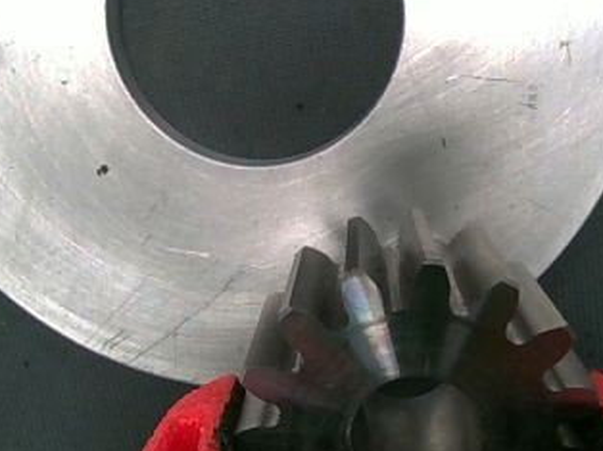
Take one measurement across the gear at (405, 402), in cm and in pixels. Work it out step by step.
Physical size ≈ 3.7 cm
Opposite edges: (249, 358), (570, 449)
Apparent size = √((570 - 249)² + (449 - 358)²) = 334 px
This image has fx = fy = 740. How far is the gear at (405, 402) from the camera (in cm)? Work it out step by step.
Depth = focal length × physical size / apparent size = 740 × 3.7 / 334 = 8.2 cm
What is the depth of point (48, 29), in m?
0.126
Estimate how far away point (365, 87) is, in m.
0.134
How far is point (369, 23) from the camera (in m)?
0.131
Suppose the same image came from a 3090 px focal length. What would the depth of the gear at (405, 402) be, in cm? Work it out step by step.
Depth = focal length × physical size / apparent size = 3090 × 3.7 / 334 = 34.2 cm
